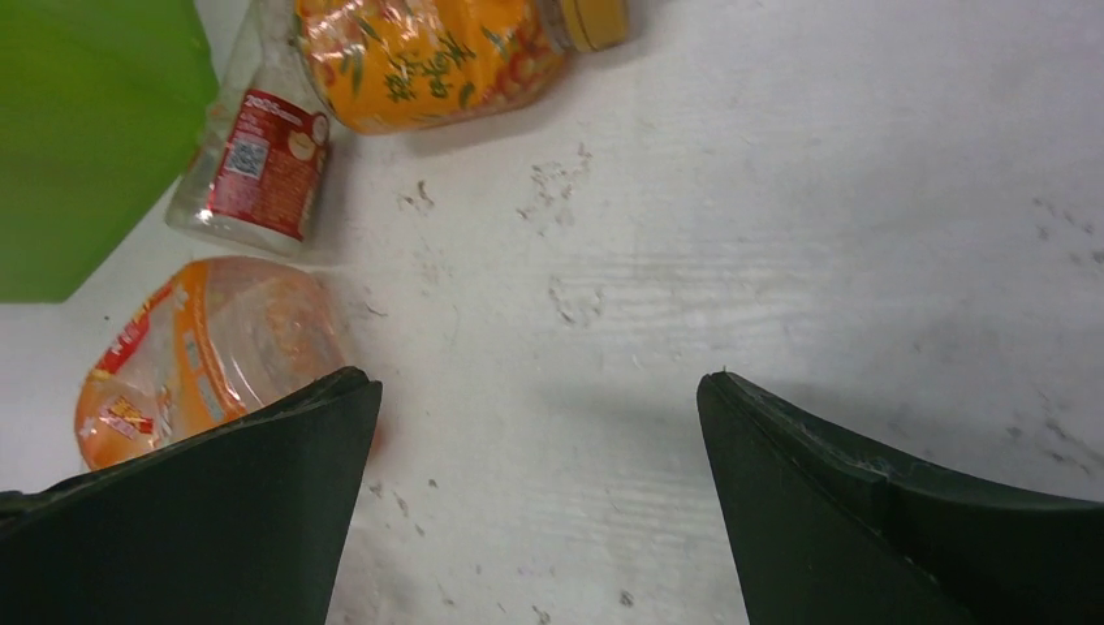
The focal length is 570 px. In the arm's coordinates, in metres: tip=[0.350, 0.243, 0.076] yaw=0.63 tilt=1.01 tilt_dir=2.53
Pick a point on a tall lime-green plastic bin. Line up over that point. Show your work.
Tall lime-green plastic bin: at (108, 83)
Spot straight below the gripper: (624, 370)
Offset right in the picture ≈ -0.246 m
Offset up in the picture ≈ 0.140 m
Picture right, in the arm's axes = (cos(yaw), sin(yaw)) = (cos(0.63), sin(0.63)) = (0.808, 0.589)
Picture up, in the arm's axes = (-sin(yaw), cos(yaw)) = (-0.589, 0.808)
Move = offset right × picture right + offset up × picture up = -0.246 × (0.808, 0.589) + 0.140 × (-0.589, 0.808) = (-0.281, -0.032) m
Goal = tip + move = (0.350, 0.243) + (-0.281, -0.032) = (0.069, 0.211) m
Length of the move = √((-0.281)² + (-0.032)²) = 0.283 m
Lined up already (within 0.02 m)? 0.283 ≥ 0.02, so no
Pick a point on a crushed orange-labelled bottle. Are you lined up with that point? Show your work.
Crushed orange-labelled bottle: at (419, 64)
Spot straight below the gripper: (624, 370)
Offset right in the picture ≈ -0.059 m
Offset up in the picture ≈ 0.110 m
Picture right, in the arm's axes = (cos(yaw), sin(yaw)) = (cos(0.63), sin(0.63)) = (0.808, 0.589)
Picture up, in the arm's axes = (-sin(yaw), cos(yaw)) = (-0.589, 0.808)
Move = offset right × picture right + offset up × picture up = -0.059 × (0.808, 0.589) + 0.110 × (-0.589, 0.808) = (-0.112, 0.054) m
Goal = tip + move = (0.350, 0.243) + (-0.112, 0.054) = (0.238, 0.297) m
Length of the move = √((-0.112)² + 0.054²) = 0.124 m
Lined up (within 0.02 m)? 0.124 ≥ 0.02, so no
